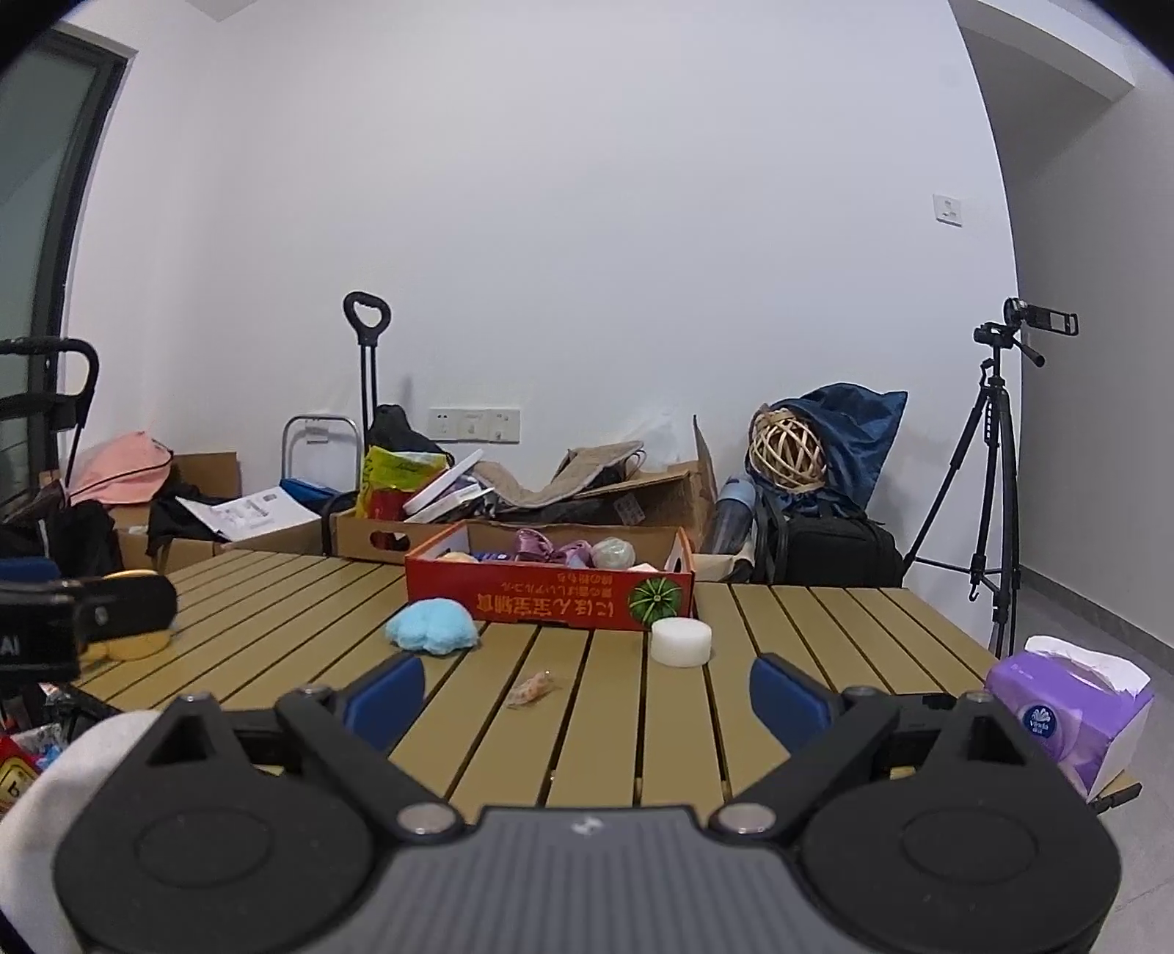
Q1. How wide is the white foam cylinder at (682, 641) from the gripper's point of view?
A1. 0.057 metres.

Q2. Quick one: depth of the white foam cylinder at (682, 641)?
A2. 0.491 metres.

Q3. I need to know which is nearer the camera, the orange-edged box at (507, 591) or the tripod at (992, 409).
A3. The orange-edged box.

